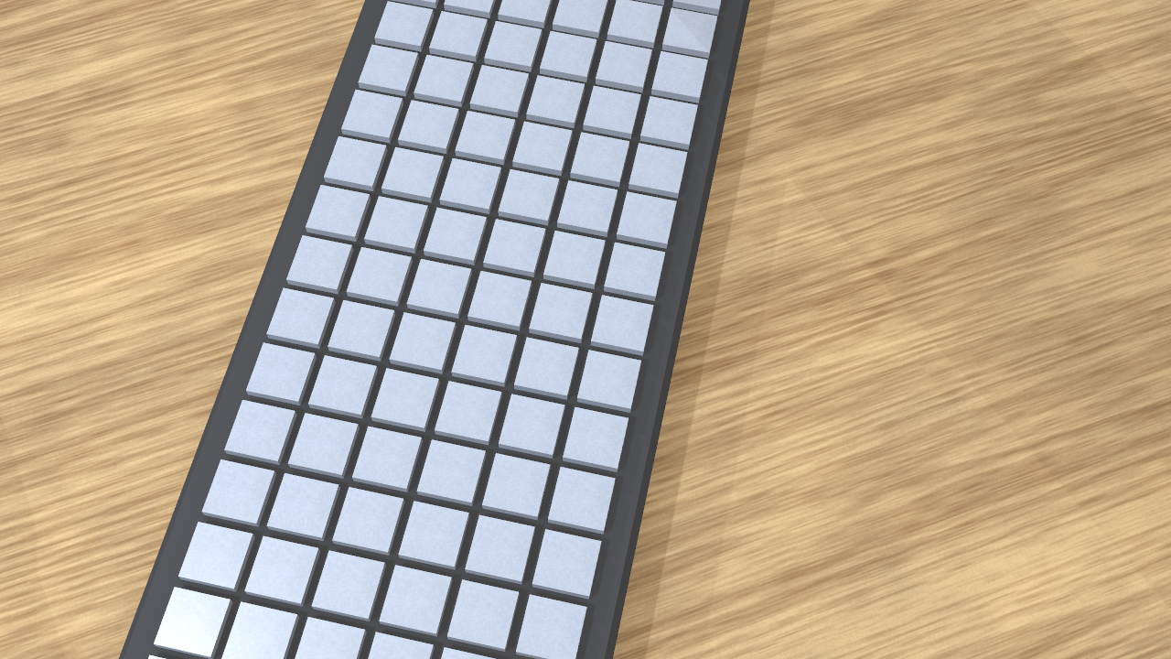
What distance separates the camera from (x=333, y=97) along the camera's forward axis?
17.49 inches

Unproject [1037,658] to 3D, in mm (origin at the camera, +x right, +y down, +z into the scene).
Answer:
(127, 92, 378)

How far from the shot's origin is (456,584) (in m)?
0.371

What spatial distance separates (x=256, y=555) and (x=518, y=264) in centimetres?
11.6

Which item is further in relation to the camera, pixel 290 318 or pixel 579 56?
pixel 579 56

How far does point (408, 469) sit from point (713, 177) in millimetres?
143

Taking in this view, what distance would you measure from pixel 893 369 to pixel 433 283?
0.145 metres

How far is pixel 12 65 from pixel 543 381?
0.740 ft

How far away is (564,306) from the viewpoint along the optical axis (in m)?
0.407

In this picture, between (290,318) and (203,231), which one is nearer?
(290,318)

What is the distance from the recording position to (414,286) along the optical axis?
0.409m

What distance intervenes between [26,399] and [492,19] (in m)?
0.195

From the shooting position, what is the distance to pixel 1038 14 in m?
0.482

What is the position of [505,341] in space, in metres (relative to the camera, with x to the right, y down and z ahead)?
(-0.024, 0.004, 0.401)

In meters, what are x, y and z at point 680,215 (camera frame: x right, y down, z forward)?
(0.030, -0.036, 0.426)

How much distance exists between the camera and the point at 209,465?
0.386 metres

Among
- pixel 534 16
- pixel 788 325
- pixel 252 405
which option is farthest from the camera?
pixel 534 16

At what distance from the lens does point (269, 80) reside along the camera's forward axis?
0.464m

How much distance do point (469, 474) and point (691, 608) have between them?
7.4cm

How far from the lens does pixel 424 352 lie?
399mm

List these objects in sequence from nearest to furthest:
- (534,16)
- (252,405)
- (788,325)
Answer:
(252,405), (788,325), (534,16)

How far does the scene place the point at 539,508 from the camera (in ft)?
1.241

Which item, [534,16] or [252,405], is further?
[534,16]
